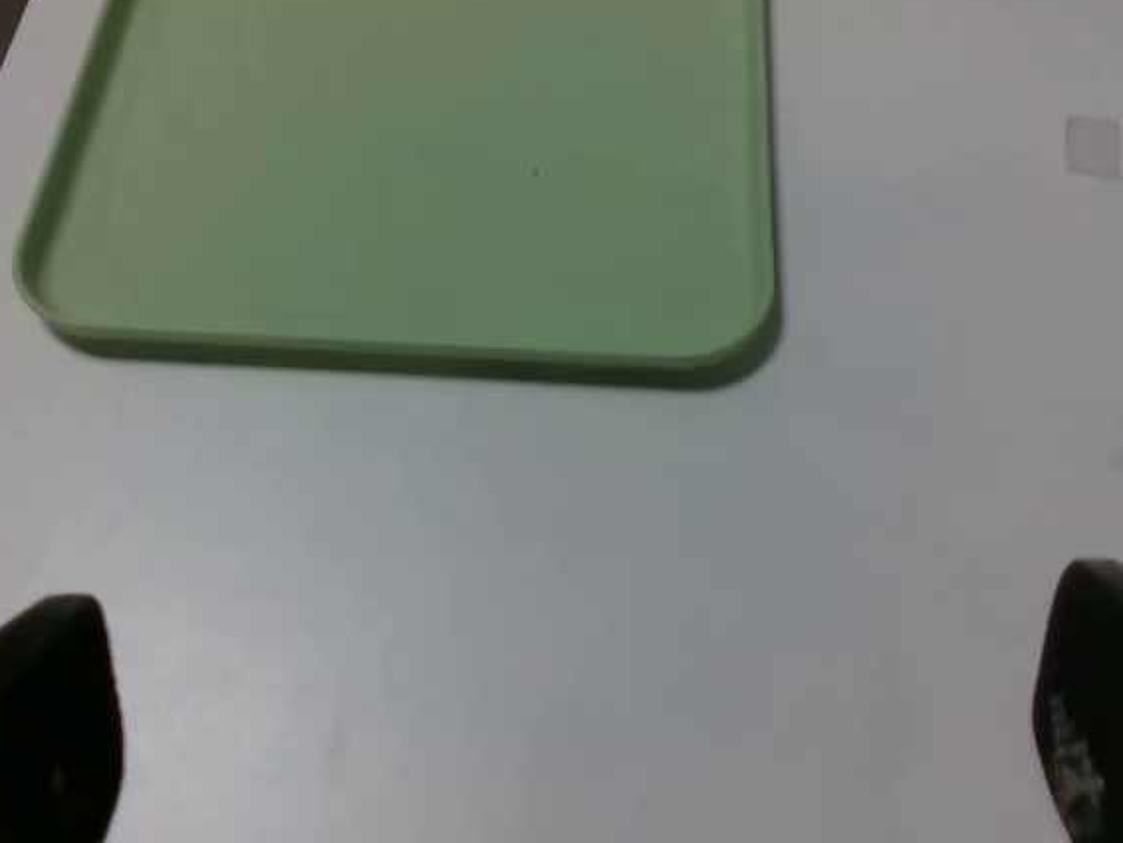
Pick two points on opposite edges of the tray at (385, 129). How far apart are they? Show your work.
Physical span ≈ 26.0 cm
Edges: (58, 137), (768, 137)
Span in the image = 768 − 58 = 710 px
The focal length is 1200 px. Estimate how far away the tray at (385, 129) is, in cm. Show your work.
Distance from the camera = focal length × physical span ÷ span in the image = 1200 × 26.0 ÷ 710 = 43.9 cm
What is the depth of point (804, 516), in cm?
37.2
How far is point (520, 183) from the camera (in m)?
0.437
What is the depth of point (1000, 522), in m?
0.370
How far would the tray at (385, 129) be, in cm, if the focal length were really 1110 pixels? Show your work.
Distance from the camera = focal length × physical span ÷ span in the image = 1110 × 26.0 ÷ 710 = 40.6 cm
